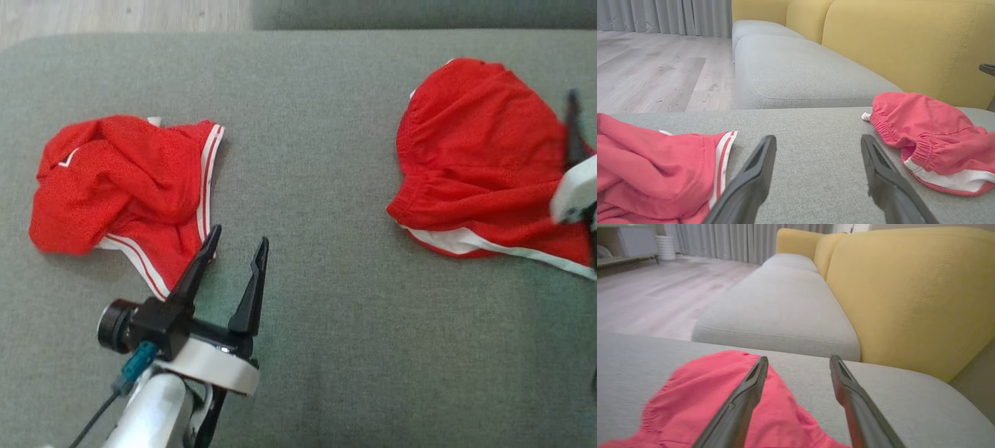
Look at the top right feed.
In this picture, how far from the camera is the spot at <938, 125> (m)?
0.298 m or so.
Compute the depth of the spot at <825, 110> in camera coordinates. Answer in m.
Somewhere near 0.415 m.
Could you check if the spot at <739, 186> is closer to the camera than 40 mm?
no
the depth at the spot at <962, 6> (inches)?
The camera is 23.9 in from the spot at <962, 6>.
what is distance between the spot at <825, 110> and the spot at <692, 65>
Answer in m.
The distance is about 1.814 m.
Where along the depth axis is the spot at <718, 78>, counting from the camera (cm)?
The camera is 166.5 cm from the spot at <718, 78>.
